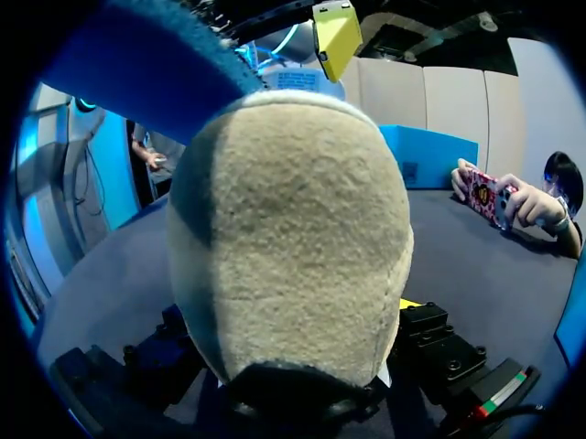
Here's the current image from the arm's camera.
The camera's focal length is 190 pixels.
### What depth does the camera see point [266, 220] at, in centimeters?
About 4.4 cm

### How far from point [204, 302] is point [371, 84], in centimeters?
About 238.3 cm

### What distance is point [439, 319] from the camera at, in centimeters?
About 6.1 cm

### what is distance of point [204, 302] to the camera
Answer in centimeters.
About 4.5 cm

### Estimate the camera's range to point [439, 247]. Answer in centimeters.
About 18.2 cm

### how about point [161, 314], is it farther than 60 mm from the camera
Yes

